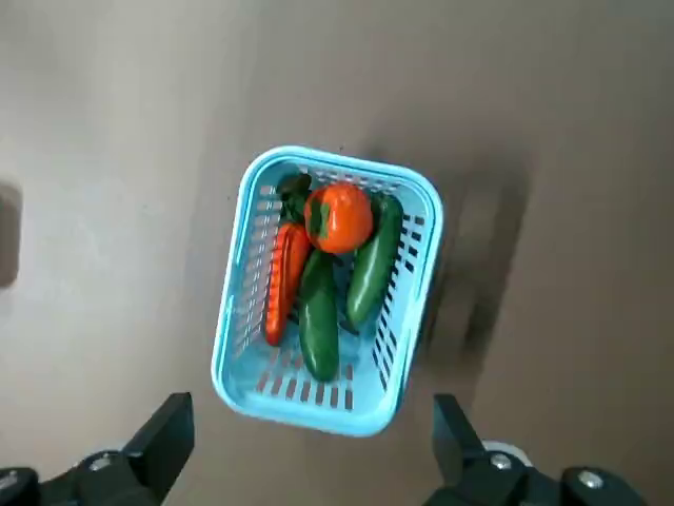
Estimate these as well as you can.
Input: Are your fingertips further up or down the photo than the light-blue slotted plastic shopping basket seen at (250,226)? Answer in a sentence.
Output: The fingertips are further down in the photo.
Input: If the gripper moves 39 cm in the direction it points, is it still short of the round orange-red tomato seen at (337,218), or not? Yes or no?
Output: No.
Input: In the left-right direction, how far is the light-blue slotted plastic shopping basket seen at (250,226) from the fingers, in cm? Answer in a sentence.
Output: With respect to the gripper tips, the lateral displacement of the light-blue slotted plastic shopping basket seen at (250,226) is 8.0 cm left.
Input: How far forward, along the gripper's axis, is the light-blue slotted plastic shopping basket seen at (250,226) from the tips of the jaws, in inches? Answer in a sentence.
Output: The forward distance from the fingertips along the gripper's axis to the light-blue slotted plastic shopping basket seen at (250,226) is 10.2 in.
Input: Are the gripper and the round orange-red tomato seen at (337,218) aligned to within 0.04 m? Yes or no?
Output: No.
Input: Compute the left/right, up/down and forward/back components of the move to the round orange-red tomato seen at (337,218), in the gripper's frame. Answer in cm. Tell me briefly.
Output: Shift 0.6 cm right, 5.9 cm up and 31.2 cm forward.
